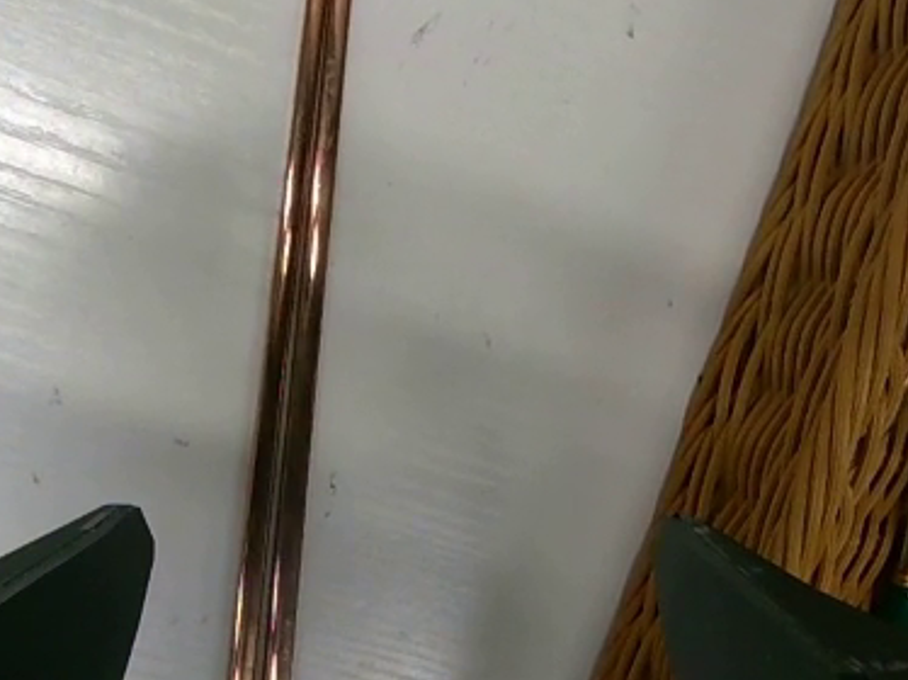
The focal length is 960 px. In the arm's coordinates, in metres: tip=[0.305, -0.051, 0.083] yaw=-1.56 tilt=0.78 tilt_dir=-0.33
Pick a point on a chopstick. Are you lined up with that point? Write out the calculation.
Chopstick: pixel (282, 416)
Going straight down, the gripper lands at: (310, 452)
Offset right in the picture ≈ -0.006 m
Offset up in the picture ≈ 0.008 m
Picture right, in the arm's axes = (cos(yaw), sin(yaw)) = (cos(-1.56), sin(-1.56)) = (0.011, -1.000)
Picture up, in the arm's axes = (-sin(yaw), cos(yaw)) = (1.000, 0.011)
Move = offset right · picture right + offset up · picture up = -0.006 · (0.011, -1.000) + 0.008 · (1.000, 0.011) = (0.008, 0.006) m
Goal = tip + move = (0.305, -0.051) + (0.008, 0.006) = (0.313, -0.045) m
Length of the move = √(0.008² + 0.006²) = 0.010 m
Lined up (within 0.02 m)? 0.010 < 0.02, so yes
